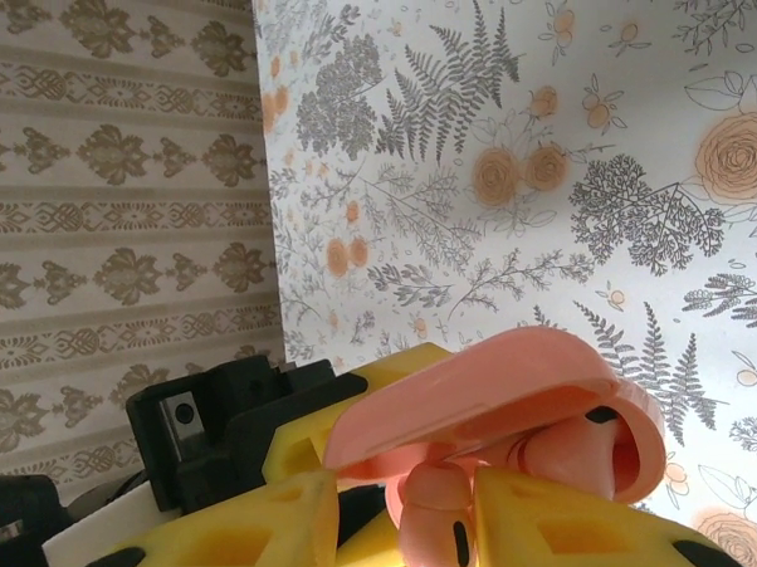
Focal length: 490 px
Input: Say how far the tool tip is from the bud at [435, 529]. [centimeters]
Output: 0.9 cm
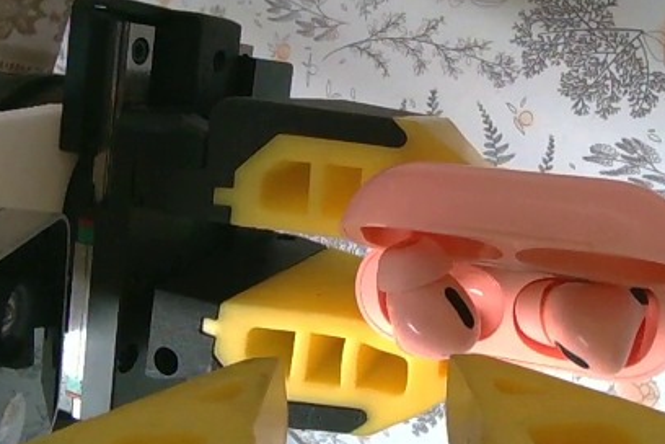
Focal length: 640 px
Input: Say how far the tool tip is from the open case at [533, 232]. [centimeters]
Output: 3.4 cm
